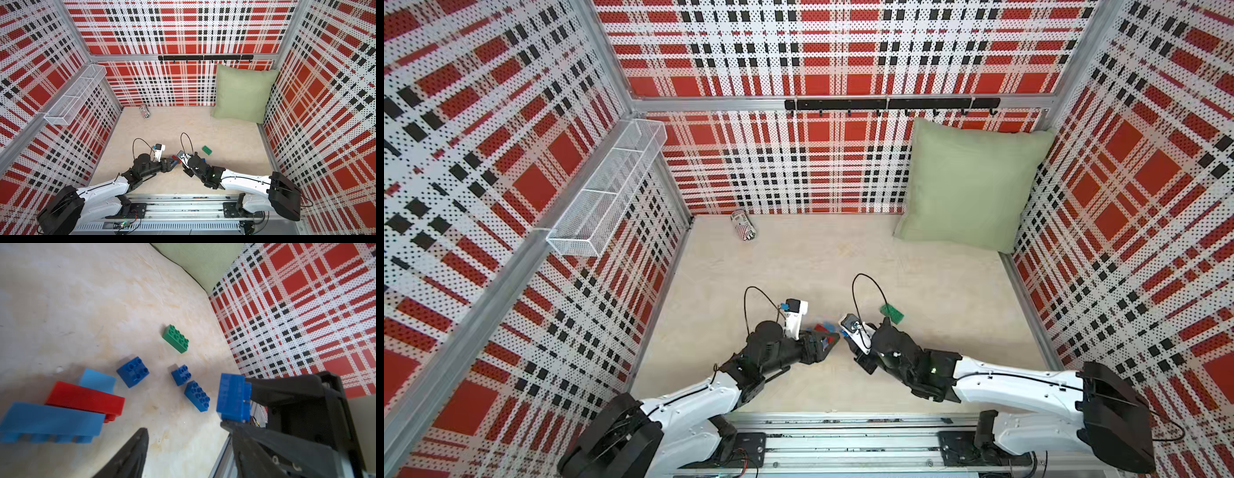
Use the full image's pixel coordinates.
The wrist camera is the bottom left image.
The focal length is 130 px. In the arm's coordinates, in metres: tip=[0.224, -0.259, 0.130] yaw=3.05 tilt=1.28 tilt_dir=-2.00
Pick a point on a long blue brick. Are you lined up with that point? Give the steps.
Long blue brick: at (197, 396)
Where the gripper would land if lowered straight down: (115, 448)
Offset right in the picture ≈ 0.131 m
Offset up in the picture ≈ 0.094 m
Picture right, in the arm's axes = (cos(yaw), sin(yaw)) = (cos(3.05), sin(3.05)) = (-0.996, 0.091)
Picture up, in the arm's axes = (-sin(yaw), cos(yaw)) = (-0.091, -0.996)
Move = offset right * picture right + offset up * picture up = 0.131 * (-0.996, 0.091) + 0.094 * (-0.091, -0.996) = (-0.139, -0.082) m
New position = tip + move = (0.224, -0.259) + (-0.139, -0.082) = (0.085, -0.341) m
Distance to move = sqrt((-0.139)^2 + (-0.082)^2) = 0.161 m
Lined up (within 0.02 m)? 0.161 >= 0.02, so no
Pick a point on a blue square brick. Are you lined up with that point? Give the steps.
Blue square brick: at (232, 397)
Where the gripper would land if lowered straight down: (115, 448)
Offset right in the picture ≈ 0.018 m
Offset up in the picture ≈ 0.023 m
Picture right, in the arm's axes = (cos(yaw), sin(yaw)) = (cos(3.05), sin(3.05)) = (-0.996, 0.091)
Picture up, in the arm's axes = (-sin(yaw), cos(yaw)) = (-0.091, -0.996)
Move = offset right * picture right + offset up * picture up = 0.018 * (-0.996, 0.091) + 0.023 * (-0.091, -0.996) = (-0.020, -0.021) m
New position = tip + move = (0.224, -0.259) + (-0.020, -0.021) = (0.204, -0.280) m
Distance to move = sqrt((-0.020)^2 + (-0.021)^2) = 0.029 m
Lined up (within 0.02 m)? 0.029 >= 0.02, so no
